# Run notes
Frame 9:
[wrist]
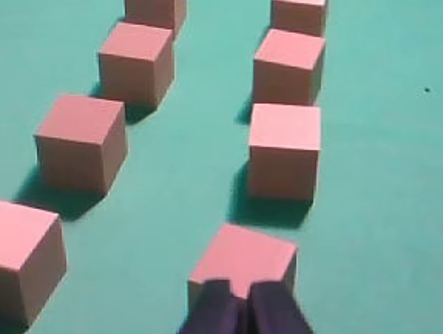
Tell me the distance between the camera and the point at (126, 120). 37.2 cm
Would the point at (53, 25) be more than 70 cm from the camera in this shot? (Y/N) N
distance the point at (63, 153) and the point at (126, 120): 5.8 cm
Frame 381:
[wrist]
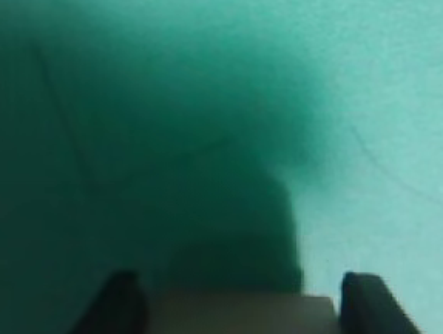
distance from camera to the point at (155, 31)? 12.8 cm
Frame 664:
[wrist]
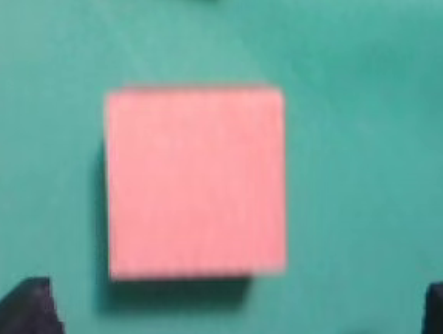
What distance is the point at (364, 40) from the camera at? 15.9 cm
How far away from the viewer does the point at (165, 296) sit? 16.2 cm
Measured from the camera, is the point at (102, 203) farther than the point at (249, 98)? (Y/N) Y
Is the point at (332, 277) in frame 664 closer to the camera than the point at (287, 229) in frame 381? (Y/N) N
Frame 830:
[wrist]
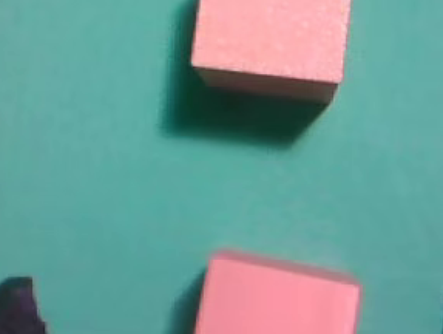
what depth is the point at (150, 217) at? 18.0 cm
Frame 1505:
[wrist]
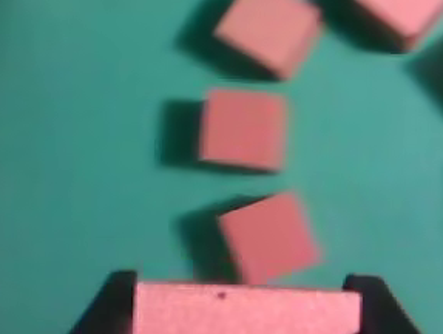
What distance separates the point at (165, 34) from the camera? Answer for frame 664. 15.5 cm
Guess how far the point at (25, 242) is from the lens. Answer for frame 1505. 34.5 cm
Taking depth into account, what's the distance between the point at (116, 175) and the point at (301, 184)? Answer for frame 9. 8.2 cm
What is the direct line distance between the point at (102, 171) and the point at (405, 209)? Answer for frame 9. 13.0 cm
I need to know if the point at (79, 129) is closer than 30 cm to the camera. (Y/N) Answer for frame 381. Y
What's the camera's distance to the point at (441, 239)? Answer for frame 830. 17.5 cm
